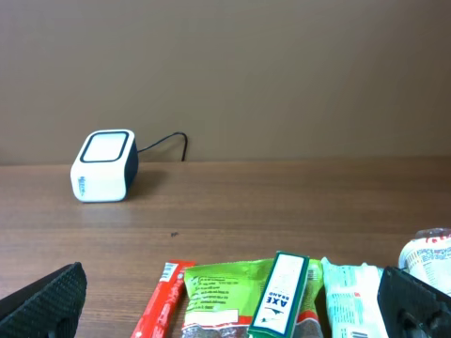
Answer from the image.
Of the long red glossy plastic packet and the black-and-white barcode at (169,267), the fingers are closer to the long red glossy plastic packet.
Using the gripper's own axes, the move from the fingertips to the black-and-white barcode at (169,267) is 7.4 cm to the left, 17.9 cm down and 20.0 cm forward.
